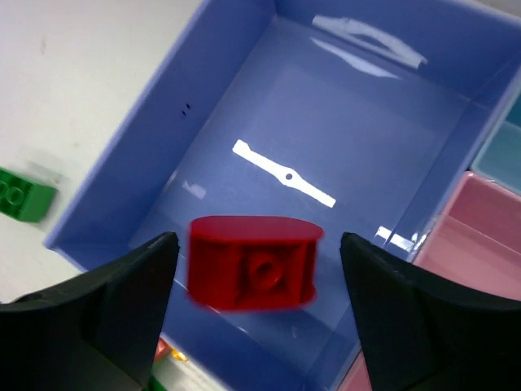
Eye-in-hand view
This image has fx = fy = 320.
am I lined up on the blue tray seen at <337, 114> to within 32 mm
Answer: no
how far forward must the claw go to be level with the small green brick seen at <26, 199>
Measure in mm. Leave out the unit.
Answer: 74
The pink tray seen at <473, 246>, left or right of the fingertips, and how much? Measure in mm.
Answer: 137 right
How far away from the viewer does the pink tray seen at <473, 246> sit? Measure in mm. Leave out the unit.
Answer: 202
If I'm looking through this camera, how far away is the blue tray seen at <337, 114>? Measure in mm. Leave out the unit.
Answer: 232
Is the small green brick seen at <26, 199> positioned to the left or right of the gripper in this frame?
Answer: left
